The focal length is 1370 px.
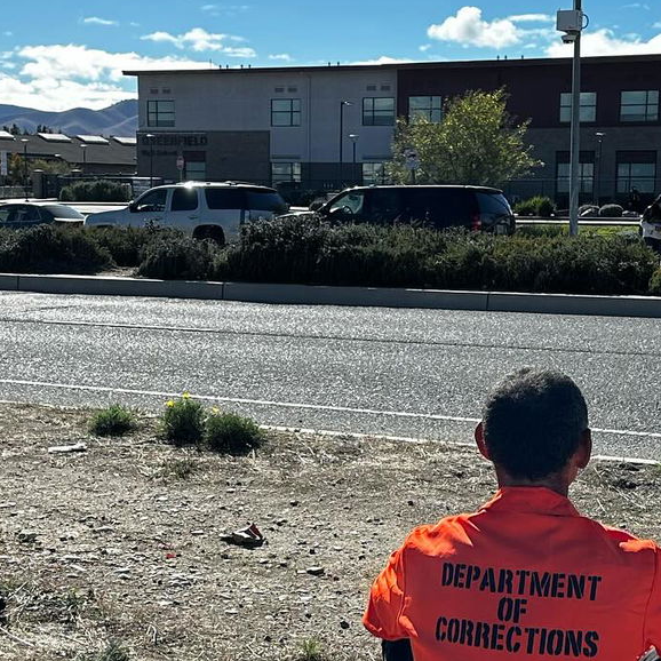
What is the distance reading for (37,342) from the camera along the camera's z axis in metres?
13.6

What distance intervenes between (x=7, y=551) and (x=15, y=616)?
792 mm

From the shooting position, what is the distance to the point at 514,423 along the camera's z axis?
254 centimetres

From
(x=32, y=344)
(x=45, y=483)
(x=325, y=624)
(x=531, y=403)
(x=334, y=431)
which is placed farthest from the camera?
(x=32, y=344)

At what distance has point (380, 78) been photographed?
250 ft

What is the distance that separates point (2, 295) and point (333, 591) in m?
15.8

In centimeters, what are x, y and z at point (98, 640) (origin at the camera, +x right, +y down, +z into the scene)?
(-76, 102, 450)

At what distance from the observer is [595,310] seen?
17.5 m

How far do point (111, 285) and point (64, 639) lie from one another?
16.3 metres

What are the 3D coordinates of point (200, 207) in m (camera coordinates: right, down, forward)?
(-2.61, -2.47, 28.13)

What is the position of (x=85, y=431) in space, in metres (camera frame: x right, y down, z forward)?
(-1.41, 0.59, 7.96)

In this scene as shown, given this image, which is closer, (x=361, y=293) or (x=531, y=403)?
(x=531, y=403)

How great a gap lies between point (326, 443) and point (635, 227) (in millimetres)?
38169

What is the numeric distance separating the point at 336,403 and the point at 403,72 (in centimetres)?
6713

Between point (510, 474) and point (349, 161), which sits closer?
point (510, 474)

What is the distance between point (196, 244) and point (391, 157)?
5312 centimetres

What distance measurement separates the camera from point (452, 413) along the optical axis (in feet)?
29.6

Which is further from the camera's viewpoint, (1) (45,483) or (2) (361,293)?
(2) (361,293)

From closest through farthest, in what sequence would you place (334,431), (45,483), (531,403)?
(531,403)
(45,483)
(334,431)

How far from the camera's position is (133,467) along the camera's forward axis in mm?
7035

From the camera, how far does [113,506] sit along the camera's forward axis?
625 centimetres

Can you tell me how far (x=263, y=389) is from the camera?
33.7ft

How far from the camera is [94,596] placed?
16.2ft
